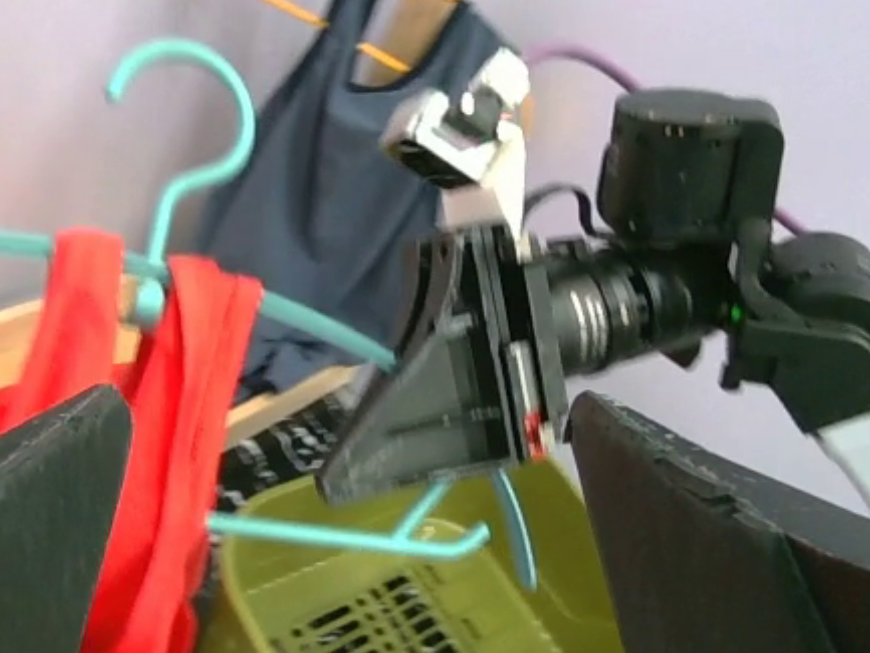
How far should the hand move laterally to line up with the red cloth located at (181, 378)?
Left 6.5 centimetres.
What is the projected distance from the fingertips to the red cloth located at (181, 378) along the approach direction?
8.1 centimetres.
